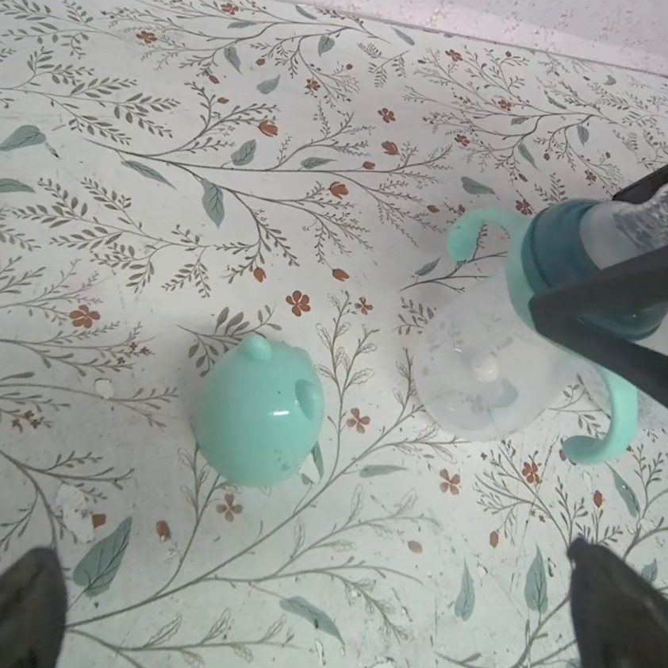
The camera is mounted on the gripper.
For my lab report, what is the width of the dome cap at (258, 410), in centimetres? Roughly 6.2 centimetres.
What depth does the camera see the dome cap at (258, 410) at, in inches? Roughly 9.6 inches.
